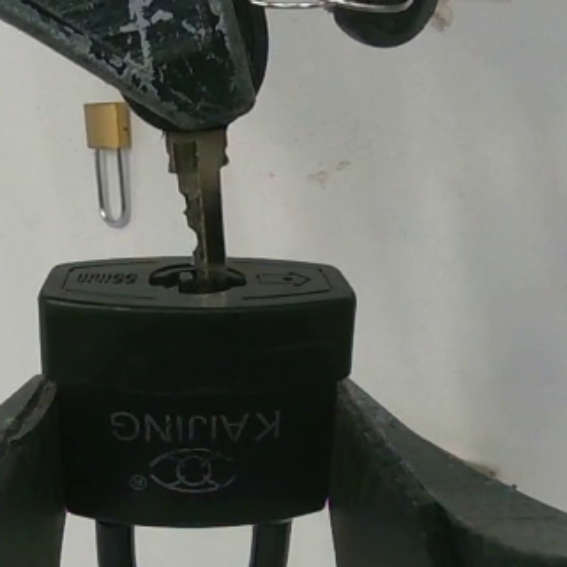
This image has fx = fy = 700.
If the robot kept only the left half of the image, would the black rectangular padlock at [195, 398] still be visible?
yes
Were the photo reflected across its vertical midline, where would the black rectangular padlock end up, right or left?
right
